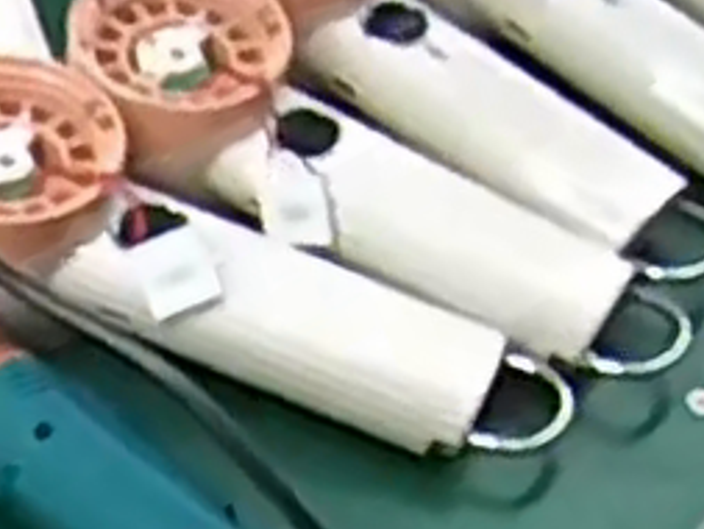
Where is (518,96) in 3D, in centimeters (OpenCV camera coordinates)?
(5.0, -5.1, 54.0)

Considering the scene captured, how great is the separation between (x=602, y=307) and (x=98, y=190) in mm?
141

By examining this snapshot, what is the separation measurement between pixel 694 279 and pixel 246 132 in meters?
0.137

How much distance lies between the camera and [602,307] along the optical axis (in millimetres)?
489

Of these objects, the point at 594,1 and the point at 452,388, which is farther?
the point at 594,1

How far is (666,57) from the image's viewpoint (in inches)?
21.71

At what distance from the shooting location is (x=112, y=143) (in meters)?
0.488

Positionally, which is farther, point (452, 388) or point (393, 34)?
point (393, 34)

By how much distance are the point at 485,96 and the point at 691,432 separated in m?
0.120

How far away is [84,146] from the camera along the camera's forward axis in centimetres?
49.0

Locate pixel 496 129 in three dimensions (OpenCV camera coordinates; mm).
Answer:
(44, -41, 537)

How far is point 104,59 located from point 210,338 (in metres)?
0.093

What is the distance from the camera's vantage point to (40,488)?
0.435m

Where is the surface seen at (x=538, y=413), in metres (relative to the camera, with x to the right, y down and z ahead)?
(0.050, 0.040, 0.483)

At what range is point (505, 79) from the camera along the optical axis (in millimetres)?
541

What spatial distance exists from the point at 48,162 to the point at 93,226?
0.090ft

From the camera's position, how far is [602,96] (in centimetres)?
57.6

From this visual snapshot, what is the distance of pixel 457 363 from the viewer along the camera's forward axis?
0.475 m

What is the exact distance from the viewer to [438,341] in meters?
0.482

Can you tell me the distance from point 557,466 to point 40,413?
0.467 feet
